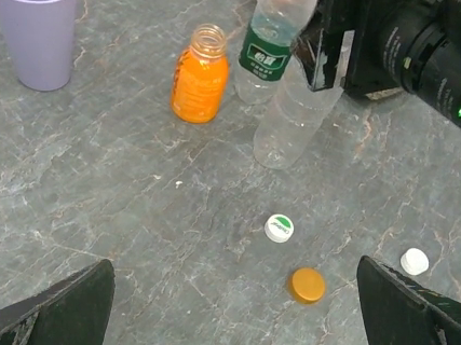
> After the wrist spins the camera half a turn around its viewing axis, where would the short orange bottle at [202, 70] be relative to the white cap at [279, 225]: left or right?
right
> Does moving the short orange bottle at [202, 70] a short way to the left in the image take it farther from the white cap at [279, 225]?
yes
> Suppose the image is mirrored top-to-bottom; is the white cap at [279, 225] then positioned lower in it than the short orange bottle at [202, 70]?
no
